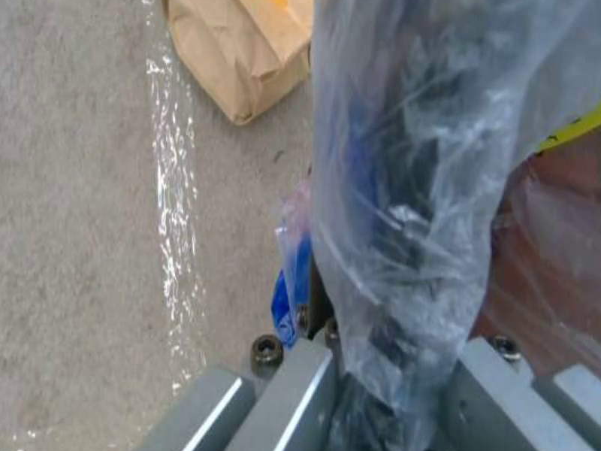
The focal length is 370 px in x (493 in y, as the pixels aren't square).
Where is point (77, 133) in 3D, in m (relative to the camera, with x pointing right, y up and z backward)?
(-0.219, 0.068, -0.378)

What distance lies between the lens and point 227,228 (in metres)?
0.400

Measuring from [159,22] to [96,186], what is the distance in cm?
13.9

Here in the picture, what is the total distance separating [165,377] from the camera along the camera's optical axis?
0.394m

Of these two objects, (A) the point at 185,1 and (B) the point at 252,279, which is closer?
(A) the point at 185,1

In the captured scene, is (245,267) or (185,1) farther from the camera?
(245,267)

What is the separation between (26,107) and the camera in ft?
1.219

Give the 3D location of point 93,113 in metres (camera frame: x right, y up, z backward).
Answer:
(-0.204, 0.083, -0.380)

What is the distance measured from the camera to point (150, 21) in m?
0.385

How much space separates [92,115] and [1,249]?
12.9 cm

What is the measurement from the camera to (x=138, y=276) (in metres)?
0.388

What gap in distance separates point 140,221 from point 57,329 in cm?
11.3

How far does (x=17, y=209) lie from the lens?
372 millimetres

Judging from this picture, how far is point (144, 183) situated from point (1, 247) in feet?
0.453

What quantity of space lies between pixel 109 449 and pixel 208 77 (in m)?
0.303

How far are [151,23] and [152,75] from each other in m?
0.039

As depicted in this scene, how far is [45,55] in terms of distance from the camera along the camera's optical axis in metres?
0.373

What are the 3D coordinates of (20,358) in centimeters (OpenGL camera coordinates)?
(-27.3, -9.8, -37.4)

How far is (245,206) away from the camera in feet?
1.319

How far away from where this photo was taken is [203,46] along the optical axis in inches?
14.34
